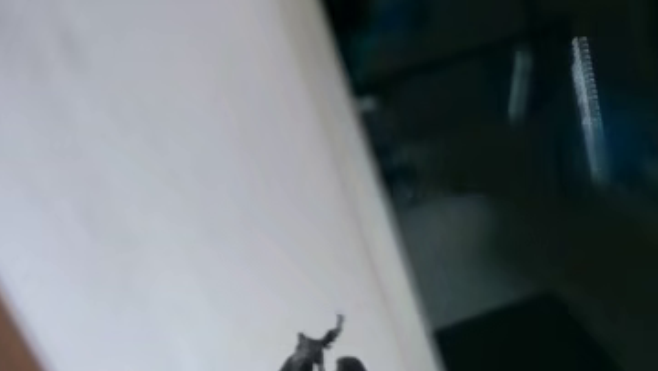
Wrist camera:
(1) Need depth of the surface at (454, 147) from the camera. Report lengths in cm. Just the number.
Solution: 239.8
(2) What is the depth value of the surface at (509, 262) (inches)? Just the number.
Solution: 98.6
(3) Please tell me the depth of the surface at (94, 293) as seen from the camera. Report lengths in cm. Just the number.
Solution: 59.2
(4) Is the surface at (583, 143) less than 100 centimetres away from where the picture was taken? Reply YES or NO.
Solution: NO
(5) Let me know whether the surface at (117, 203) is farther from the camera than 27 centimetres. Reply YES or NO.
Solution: YES
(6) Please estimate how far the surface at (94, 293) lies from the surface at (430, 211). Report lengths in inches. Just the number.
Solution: 78.0
